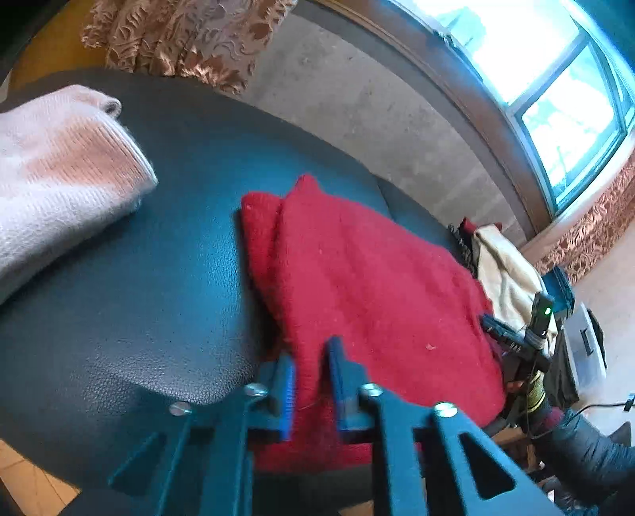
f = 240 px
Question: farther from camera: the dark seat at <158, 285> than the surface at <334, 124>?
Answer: no

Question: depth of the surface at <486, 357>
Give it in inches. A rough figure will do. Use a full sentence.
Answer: From the lens, the surface at <486, 357> is about 10 in away.

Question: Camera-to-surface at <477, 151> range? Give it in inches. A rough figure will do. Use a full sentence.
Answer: From the viewpoint of this photo, the surface at <477, 151> is 24 in away.

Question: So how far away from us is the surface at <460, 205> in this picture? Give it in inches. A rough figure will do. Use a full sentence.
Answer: Seen from the camera, the surface at <460, 205> lies at a depth of 31 in.

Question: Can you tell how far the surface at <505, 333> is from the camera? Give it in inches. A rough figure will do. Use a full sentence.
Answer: Looking through the camera, the surface at <505, 333> is about 10 in away.

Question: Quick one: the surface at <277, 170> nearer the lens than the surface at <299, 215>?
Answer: no

